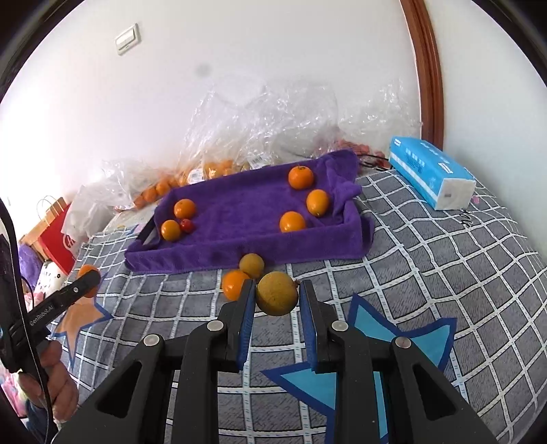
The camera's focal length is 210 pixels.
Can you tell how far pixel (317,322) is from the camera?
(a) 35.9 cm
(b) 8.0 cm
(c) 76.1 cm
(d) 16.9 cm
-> b
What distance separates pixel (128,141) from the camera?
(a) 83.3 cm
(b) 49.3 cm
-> b
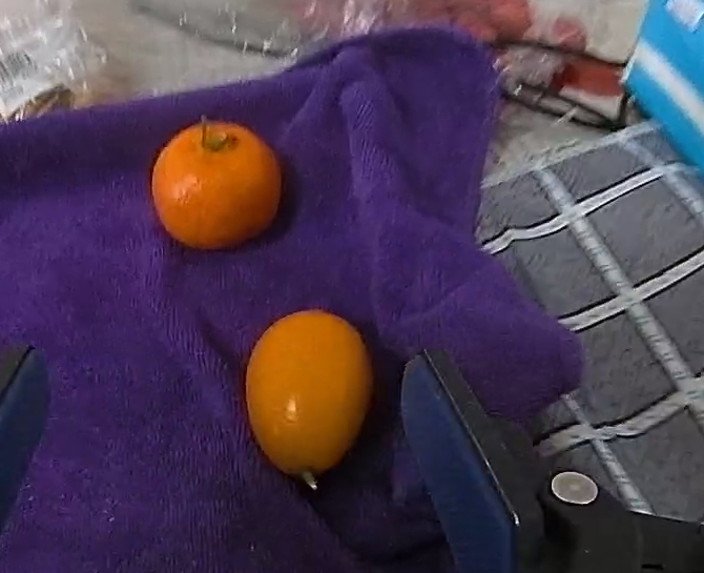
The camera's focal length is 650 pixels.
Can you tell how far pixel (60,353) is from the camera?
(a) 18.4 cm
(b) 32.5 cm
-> a
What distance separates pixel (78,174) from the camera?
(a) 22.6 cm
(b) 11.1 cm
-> a
